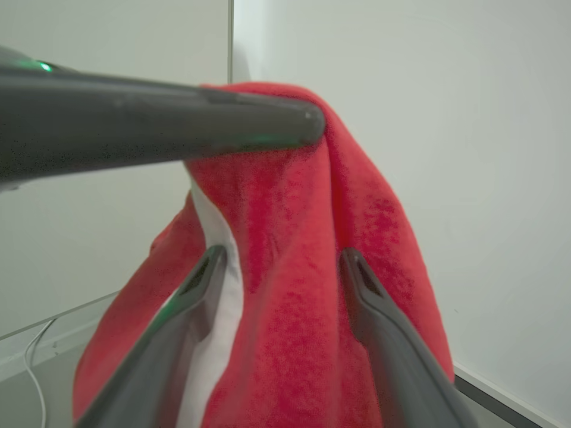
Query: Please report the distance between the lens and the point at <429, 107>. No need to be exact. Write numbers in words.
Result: forty-five centimetres
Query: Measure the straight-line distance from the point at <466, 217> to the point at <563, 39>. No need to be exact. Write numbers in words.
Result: twenty-four centimetres
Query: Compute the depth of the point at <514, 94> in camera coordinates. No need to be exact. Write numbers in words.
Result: thirty-eight centimetres
